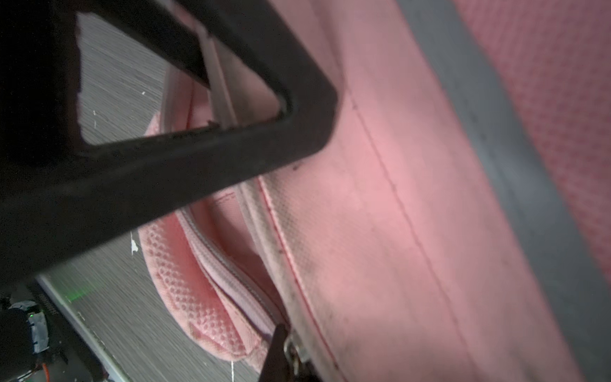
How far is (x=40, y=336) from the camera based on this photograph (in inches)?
8.70

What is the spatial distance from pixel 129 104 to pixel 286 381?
0.247 m

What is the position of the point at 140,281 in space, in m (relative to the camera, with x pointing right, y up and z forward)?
(-0.146, -0.074, 0.199)

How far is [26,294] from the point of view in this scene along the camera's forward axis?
0.238m

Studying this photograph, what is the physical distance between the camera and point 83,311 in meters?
0.224

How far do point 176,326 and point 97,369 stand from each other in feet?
0.359

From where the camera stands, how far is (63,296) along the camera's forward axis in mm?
235

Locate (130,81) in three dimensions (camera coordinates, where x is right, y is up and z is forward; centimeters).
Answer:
(-15.9, 9.3, 21.1)

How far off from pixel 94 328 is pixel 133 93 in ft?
0.703

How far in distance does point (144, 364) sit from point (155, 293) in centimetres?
6.2

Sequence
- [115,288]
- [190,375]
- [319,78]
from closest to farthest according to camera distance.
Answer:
[319,78] < [190,375] < [115,288]

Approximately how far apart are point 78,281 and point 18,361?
87 mm

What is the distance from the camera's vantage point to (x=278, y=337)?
2.80 inches

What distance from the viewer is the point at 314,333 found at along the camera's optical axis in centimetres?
6.1

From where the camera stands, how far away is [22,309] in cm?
22.1

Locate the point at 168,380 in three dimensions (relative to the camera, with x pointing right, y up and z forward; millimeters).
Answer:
(-113, -147, 185)

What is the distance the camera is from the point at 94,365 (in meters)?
0.210

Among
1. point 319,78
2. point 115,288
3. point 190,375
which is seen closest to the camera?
point 319,78

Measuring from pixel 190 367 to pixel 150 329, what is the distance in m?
0.049

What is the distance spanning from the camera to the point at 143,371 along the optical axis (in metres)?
0.195

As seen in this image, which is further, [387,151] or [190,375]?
[190,375]

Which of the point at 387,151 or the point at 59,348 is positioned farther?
the point at 59,348

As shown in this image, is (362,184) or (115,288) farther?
(115,288)
